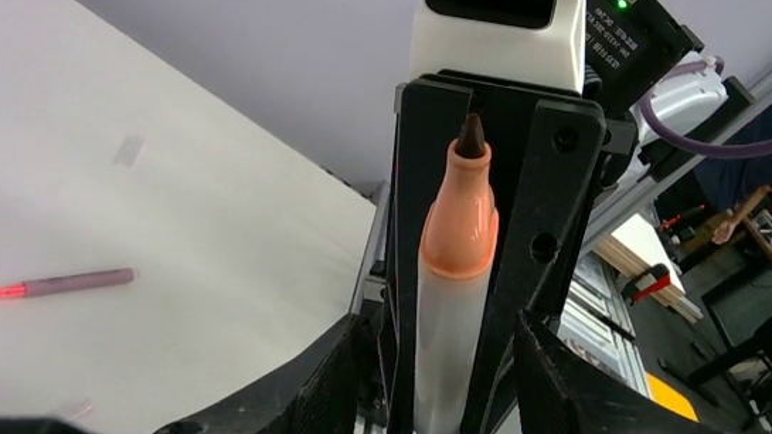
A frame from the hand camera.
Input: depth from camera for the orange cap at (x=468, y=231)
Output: 113 millimetres.
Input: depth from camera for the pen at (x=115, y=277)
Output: 436 millimetres.
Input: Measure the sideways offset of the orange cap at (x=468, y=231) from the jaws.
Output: 7 millimetres right to line up with the orange cap at (x=468, y=231).
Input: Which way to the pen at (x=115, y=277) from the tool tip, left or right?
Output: I'm going with left.
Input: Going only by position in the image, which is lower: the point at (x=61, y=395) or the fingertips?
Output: The point at (x=61, y=395) is lower in the image.
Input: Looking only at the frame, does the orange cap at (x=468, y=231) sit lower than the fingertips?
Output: No.
